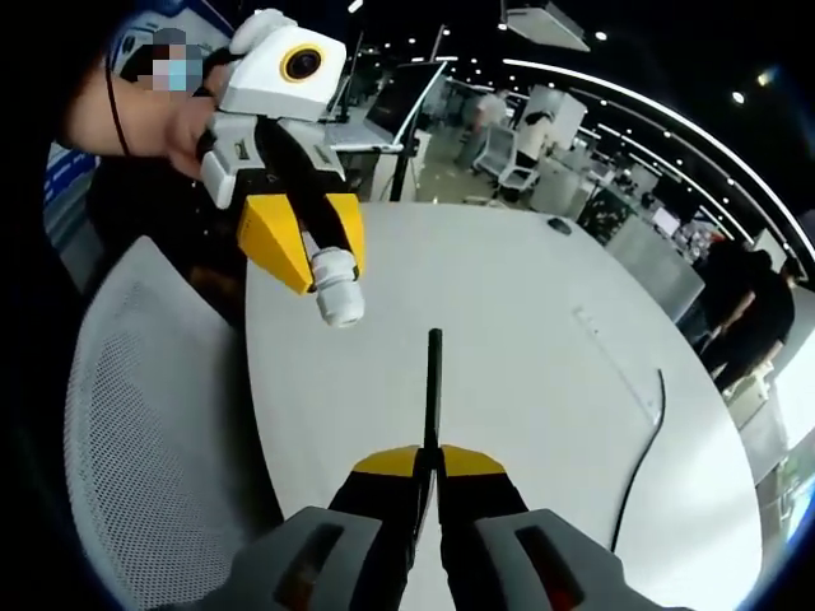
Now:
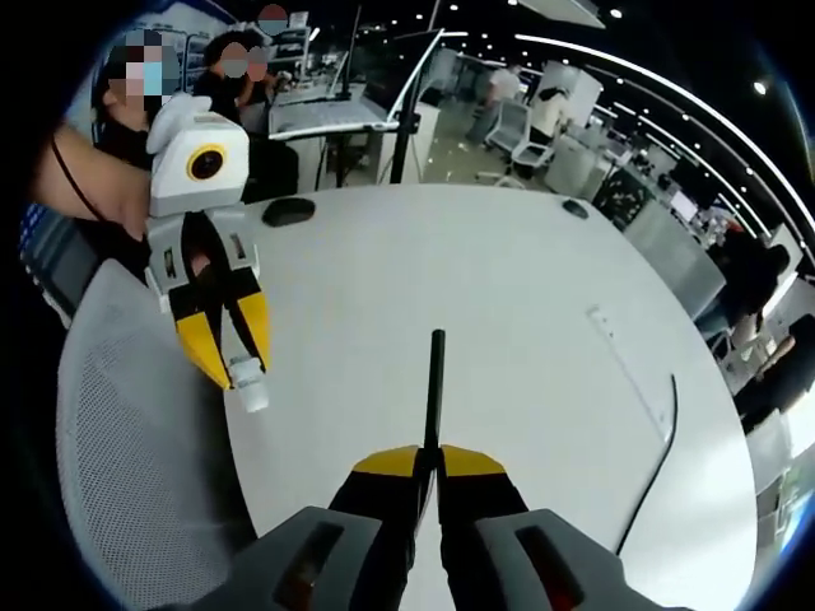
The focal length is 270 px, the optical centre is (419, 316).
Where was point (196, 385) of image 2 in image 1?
[216, 368]
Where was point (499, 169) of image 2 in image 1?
[486, 194]
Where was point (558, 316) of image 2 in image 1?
[547, 315]
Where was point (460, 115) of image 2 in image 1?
[448, 140]
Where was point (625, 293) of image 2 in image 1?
[608, 298]
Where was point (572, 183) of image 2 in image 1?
[556, 205]
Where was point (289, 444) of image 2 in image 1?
[314, 419]
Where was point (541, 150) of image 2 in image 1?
[527, 174]
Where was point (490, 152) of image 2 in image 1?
[478, 176]
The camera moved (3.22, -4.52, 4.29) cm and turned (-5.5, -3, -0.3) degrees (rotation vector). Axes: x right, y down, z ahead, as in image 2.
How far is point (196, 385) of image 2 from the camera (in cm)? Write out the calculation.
In image 1: (216, 368)
Lens distortion: too large to triangulate
Depth by eye ≈ 23.7 cm
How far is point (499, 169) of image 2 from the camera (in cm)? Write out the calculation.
In image 1: (486, 194)
Lens distortion: too large to triangulate
Depth by eye ≈ 287.0 cm
